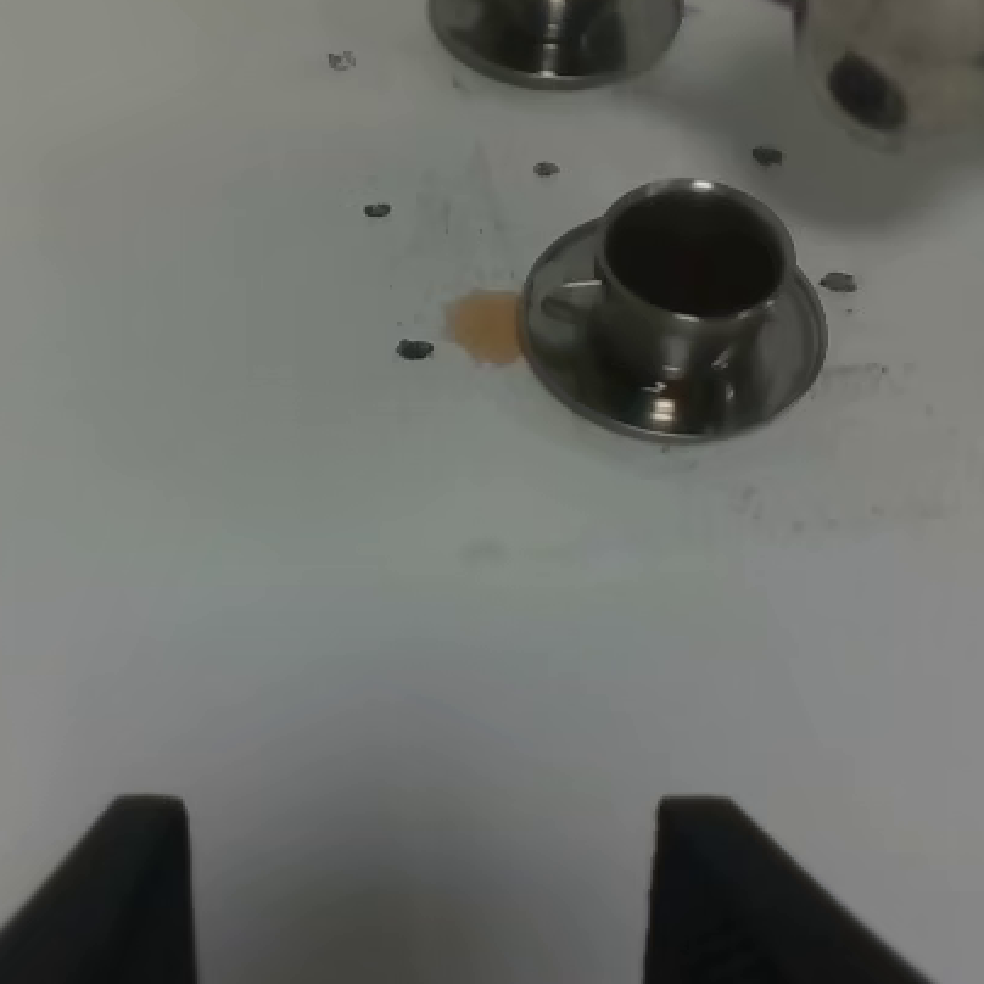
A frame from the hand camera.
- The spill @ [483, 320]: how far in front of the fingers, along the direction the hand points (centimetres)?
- Around 34.4 centimetres to go.
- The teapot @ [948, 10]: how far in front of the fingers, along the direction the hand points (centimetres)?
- Around 28.2 centimetres to go.
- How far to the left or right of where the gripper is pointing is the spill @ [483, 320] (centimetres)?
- 2.8 centimetres to the right to line up with the spill @ [483, 320].
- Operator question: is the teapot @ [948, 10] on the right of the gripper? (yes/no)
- yes
